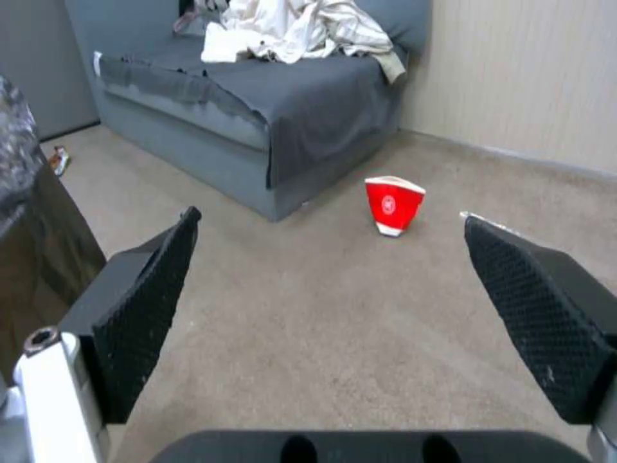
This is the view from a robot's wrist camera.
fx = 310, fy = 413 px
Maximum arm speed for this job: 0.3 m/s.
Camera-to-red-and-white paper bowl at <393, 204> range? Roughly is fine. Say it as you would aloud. eighty-one centimetres
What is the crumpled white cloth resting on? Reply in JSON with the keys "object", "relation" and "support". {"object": "crumpled white cloth", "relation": "on", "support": "grey sofa"}
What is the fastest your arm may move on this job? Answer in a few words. 0.3 m/s
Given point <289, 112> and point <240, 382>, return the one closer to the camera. point <240, 382>
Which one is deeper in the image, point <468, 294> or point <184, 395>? point <468, 294>
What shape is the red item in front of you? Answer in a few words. Tapered, wider at the top
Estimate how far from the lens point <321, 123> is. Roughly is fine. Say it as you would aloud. eighty-six centimetres
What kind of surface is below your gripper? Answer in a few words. A beige-brown floor
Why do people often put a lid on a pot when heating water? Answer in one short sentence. A lid traps heat and steam, so the water heats up faster.
